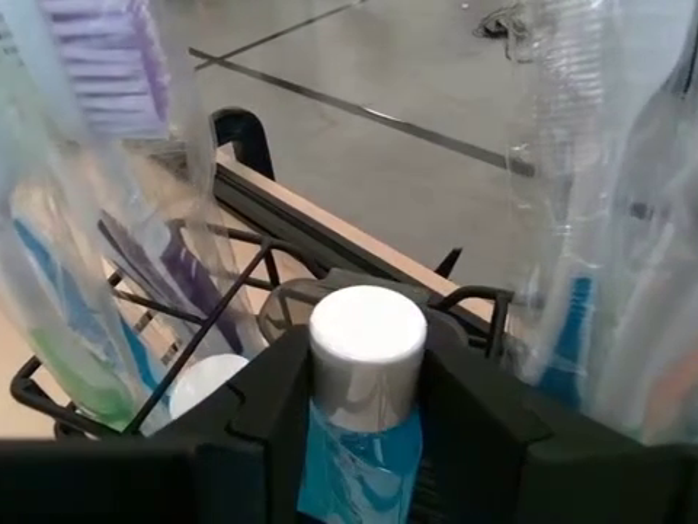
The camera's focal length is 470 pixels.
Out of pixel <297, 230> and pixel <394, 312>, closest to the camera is pixel <394, 312>.
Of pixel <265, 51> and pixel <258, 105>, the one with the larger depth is pixel <265, 51>.
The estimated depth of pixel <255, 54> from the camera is 9.6 feet.
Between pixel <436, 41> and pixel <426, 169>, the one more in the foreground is pixel <426, 169>.
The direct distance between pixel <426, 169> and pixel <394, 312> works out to 6.0 feet.
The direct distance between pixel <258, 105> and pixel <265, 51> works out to 2.5 feet.
